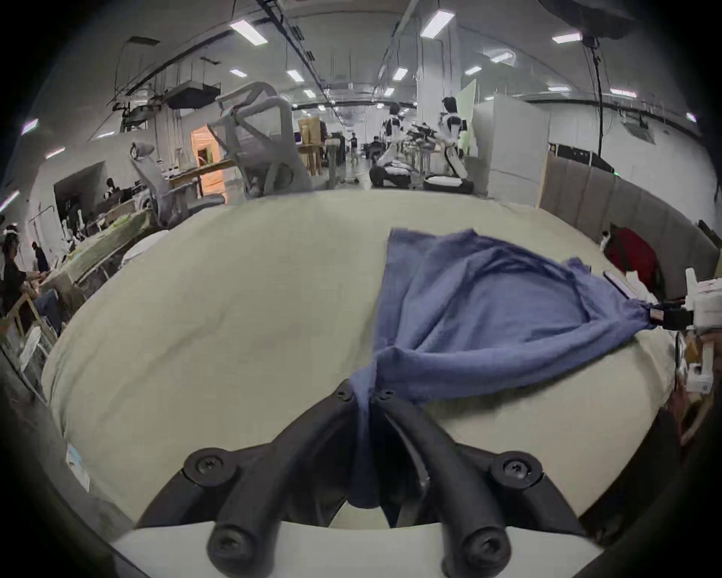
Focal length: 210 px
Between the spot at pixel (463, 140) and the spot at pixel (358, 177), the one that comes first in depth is the spot at pixel (463, 140).
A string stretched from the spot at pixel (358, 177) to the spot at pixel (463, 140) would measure 2.28 metres.
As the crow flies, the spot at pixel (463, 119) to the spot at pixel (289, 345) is 3.19 metres.
